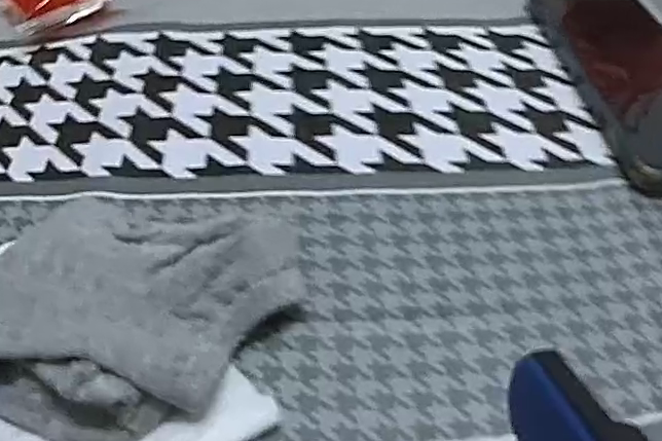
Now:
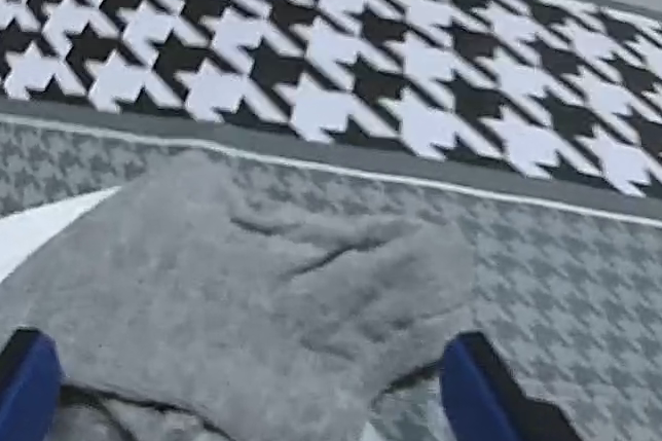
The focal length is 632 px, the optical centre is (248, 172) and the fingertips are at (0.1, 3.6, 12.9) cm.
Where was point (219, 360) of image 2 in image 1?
[108, 326]
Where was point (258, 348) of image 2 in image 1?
[137, 319]
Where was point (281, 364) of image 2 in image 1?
[156, 329]
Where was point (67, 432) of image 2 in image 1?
[12, 403]
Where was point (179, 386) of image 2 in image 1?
[79, 343]
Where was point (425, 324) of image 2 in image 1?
[258, 285]
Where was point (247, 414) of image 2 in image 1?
[128, 357]
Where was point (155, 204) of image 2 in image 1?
[57, 233]
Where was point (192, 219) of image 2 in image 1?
[84, 239]
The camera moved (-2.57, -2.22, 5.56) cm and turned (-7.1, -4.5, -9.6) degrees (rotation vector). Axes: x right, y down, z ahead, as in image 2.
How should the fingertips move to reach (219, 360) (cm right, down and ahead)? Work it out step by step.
Same point in image 1: (108, 326)
Lens distortion: small
Without the rotation = (108, 326) rotated by (7.1, 4.5, 9.6) degrees = (145, 223)
Shift in y = 223 - 360 = -137 px
Pixels from centre = 223 - 172 = 51 px
Depth = (focal length * move down - pixels from centre * move ahead) / shift = (632 * (-2.22) - 51 * 5.56) / (-137) = (-1403.04 - 283.56) / (-137) = -1686.6 / (-137) = 12.3 cm
Right of the camera = (x - centre x) * depth / focal length = (219 - 248) * 12.3 / 632 = -0.6 cm
Down from the camera = (y - centre y) * depth / focal length = (360 - 172) * 12.3 / 632 = 3.7 cm
From the fingertips = (right, down, depth) - fingertips = (-0.6, 3.7, 12.3) - (0.1, 3.6, 12.9) = (-0.7, 0.1, -0.6) cm
Is that point where the fingertips would close? yes
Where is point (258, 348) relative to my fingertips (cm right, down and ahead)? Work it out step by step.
Same point in image 1: (137, 319)
Lens distortion: small
Without the rotation = (137, 319) rotated by (7.1, 4.5, 9.6) degrees = (173, 222)
Shift in y = 222 - 348 = -126 px
Pixels from centre = 222 - 172 = 50 px
Depth = (focal length * move down - pixels from centre * move ahead) / shift = (632 * (-2.22) - 50 * 5.56) / (-126) = (-1403.04 - 278) / (-126) = -1681.04 / (-126) = 13.3 cm
Right of the camera = (x - centre x) * depth / focal length = (258 - 248) * 13.3 / 632 = 0.2 cm
Down from the camera = (y - centre y) * depth / focal length = (348 - 172) * 13.3 / 632 = 3.7 cm
From the fingertips = (right, down, depth) - fingertips = (0.2, 3.7, 13.3) - (0.1, 3.6, 12.9) = (0.1, 0.1, 0.4) cm
Is that point where the fingertips would close? yes
